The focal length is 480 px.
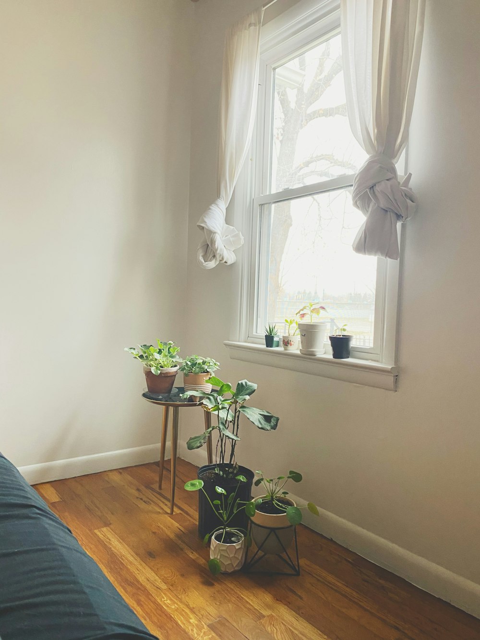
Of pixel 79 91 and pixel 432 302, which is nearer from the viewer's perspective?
pixel 432 302

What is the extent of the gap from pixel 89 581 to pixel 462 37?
2.00m

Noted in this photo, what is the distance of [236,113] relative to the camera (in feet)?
8.70

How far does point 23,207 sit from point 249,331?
1386mm

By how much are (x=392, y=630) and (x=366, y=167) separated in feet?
5.28

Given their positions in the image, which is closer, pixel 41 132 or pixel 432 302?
pixel 432 302

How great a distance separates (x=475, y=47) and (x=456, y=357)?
108 centimetres

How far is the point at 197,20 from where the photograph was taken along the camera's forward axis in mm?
3111

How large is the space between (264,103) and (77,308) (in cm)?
158

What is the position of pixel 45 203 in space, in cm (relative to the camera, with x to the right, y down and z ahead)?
(-106, -64, 263)

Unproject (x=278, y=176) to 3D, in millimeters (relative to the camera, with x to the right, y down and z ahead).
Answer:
(209, -787, 2641)

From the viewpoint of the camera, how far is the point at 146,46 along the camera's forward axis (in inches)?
116

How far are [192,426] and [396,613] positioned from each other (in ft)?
5.72

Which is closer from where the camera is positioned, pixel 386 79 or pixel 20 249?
pixel 386 79

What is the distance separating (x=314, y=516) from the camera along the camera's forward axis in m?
2.24

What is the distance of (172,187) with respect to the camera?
3.12 meters

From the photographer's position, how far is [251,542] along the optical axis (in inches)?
77.0

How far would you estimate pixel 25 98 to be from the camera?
2.54 meters

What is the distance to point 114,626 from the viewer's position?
75 centimetres

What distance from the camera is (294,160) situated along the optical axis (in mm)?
2523

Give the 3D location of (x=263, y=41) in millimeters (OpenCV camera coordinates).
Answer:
(129, -1509, 2611)

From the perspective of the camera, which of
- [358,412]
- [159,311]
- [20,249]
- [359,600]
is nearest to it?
[359,600]

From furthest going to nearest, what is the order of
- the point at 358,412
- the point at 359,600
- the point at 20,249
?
the point at 20,249
the point at 358,412
the point at 359,600
